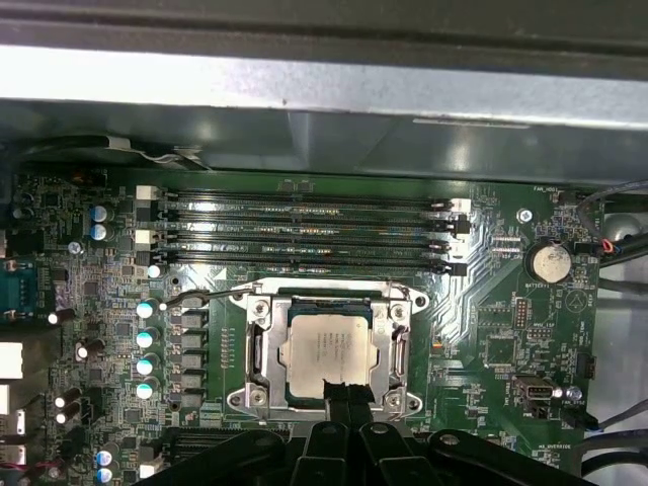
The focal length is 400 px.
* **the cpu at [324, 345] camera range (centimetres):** 20
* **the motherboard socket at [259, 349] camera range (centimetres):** 21
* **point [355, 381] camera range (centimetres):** 20
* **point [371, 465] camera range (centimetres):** 10
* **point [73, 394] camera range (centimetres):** 20
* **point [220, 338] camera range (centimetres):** 21
